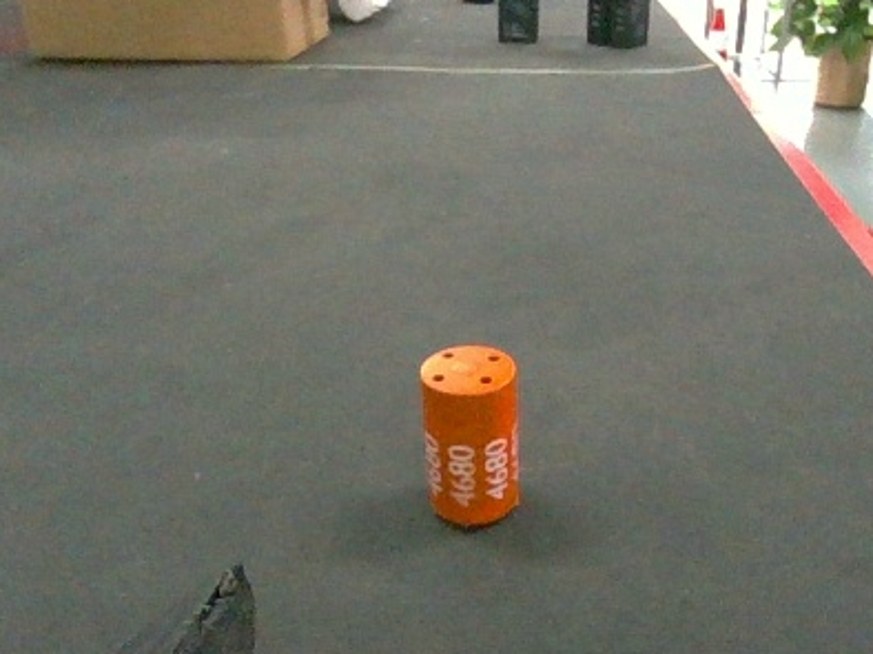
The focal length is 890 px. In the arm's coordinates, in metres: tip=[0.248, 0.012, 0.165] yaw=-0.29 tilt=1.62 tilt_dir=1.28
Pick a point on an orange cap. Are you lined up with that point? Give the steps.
Orange cap: pixel (470, 435)
Spot straight below the gripper: below the picture
Error right in the picture ~ -0.038 m
Error up in the picture ~ 0.263 m
Picture right, in the arm's axes = (cos(yaw), sin(yaw)) = (cos(-0.29), sin(-0.29)) = (0.958, -0.286)
Picture up, in the arm's axes = (-sin(yaw), cos(yaw)) = (0.286, 0.958)
Move = error right * picture right + error up * picture up = -0.038 * (0.958, -0.286) + 0.263 * (0.286, 0.958) = (0.039, 0.263) m
Goal = tip + move = (0.248, 0.012) + (0.039, 0.263) = (0.287, 0.275) m
Length of the move = sqrt(0.039**2 + 0.263**2) = 0.266 m
Lined up (within 0.02 m)? 0.266 >= 0.02, so no
